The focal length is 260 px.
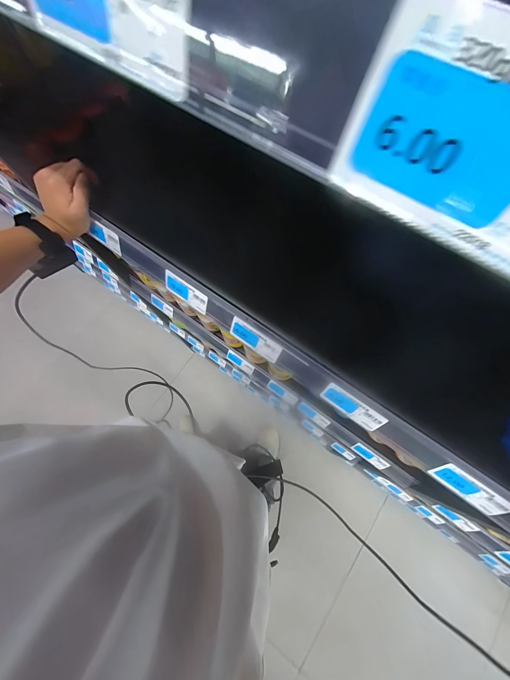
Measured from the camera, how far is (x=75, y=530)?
16.3 cm

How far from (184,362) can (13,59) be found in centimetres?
125.5

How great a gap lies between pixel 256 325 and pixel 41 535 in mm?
269

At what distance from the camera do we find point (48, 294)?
1861 millimetres

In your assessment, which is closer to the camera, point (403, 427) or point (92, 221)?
point (403, 427)

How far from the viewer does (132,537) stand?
18.2 centimetres

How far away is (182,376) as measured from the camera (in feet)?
4.87

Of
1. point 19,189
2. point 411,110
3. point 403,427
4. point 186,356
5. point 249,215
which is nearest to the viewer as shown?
point 411,110

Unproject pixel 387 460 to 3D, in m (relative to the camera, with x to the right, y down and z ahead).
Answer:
(0.293, 0.265, 0.574)

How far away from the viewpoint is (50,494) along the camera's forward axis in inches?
7.02

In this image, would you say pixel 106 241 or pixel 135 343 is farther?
pixel 135 343

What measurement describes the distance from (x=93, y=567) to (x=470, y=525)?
28.83 inches

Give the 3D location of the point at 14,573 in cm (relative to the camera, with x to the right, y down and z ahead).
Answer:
(-11.9, 11.6, 12.9)

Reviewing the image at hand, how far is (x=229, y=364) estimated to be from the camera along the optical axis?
0.99m

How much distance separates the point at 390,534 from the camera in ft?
5.11

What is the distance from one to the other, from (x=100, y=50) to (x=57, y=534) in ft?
0.78

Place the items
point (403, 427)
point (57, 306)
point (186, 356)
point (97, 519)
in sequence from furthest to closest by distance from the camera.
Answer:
point (57, 306), point (186, 356), point (403, 427), point (97, 519)

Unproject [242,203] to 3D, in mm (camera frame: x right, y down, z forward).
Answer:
(-18, -197, 376)

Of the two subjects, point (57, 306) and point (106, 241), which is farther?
point (57, 306)

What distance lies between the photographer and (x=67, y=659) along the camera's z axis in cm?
11.3

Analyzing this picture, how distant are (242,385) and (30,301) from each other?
5.511 feet

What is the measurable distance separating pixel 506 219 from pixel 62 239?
53.8 centimetres

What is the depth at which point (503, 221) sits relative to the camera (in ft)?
0.21
